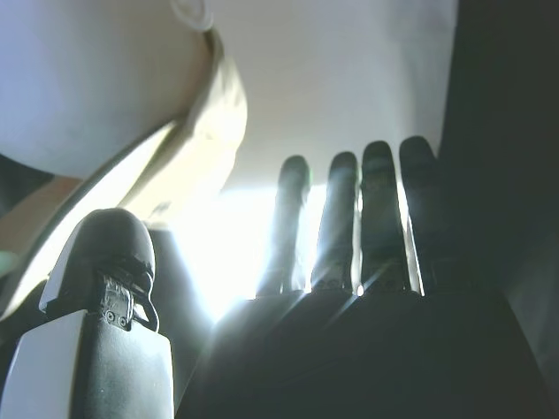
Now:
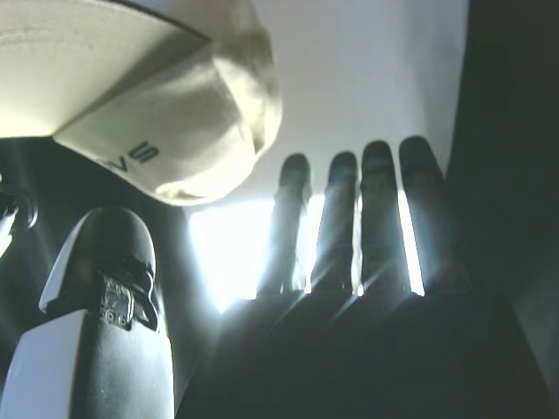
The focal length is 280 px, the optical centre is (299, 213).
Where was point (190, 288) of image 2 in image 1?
[175, 282]
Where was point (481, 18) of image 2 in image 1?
out of view
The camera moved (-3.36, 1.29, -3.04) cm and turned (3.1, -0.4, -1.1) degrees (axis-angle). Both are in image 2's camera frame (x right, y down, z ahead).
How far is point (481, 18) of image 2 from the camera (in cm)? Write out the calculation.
Match in image 1: out of view, so can't triangulate
Depth by eye ≈ 45.0 cm
